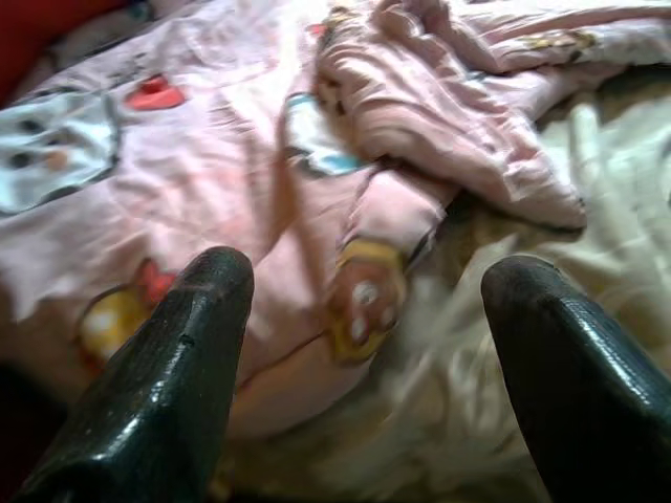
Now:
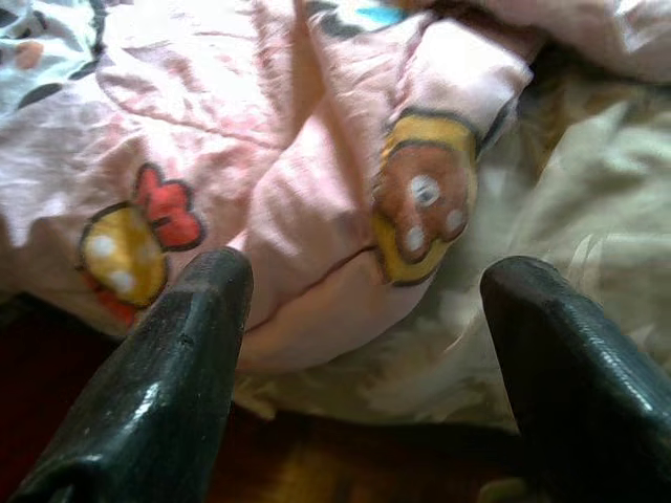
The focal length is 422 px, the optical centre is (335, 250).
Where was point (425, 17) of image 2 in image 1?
[372, 167]
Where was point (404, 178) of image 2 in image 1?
[351, 284]
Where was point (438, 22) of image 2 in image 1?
[382, 172]
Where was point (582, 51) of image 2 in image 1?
[484, 197]
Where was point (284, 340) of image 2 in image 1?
[252, 407]
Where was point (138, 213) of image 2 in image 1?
[136, 296]
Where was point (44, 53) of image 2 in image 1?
[67, 160]
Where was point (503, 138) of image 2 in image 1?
[430, 255]
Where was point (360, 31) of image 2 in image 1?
[325, 175]
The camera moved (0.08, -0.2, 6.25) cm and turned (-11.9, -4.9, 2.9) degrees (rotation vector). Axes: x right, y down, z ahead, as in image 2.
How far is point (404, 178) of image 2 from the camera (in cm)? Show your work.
In image 1: (351, 284)
Lens distortion: small
With the camera's turn undone = (351, 284) rotated by (11.9, 4.9, -2.9) degrees = (387, 194)
Disparity in x = 387 − 404 = -17 px
Pixels from centre = 387 − 335 = 52 px
Depth = (focal length × move right − pixels from centre × move ahead) ÷ disparity = (422 × 0.08 − 52 × 6.25) ÷ (-17) = (33.76 − 325) ÷ (-17) = -291.24 ÷ (-17) = 17.1 cm
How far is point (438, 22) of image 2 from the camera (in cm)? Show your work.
In image 1: (382, 172)
Lens distortion: small
With the camera's turn undone = (382, 172) rotated by (11.9, 4.9, -2.9) degrees = (417, 71)
Disparity in y = 71 − 22 = 49 px
Pixels from centre = 71 − 250 = -179 px
Depth = (focal length × move down − pixels from centre × move ahead) ÷ disparity = (422 × (-0.2) − (-179) × 6.25) ÷ 49 = (-84.4 − (-1118.75)) ÷ 49 = 1034.35 ÷ 49 = 21.1 cm
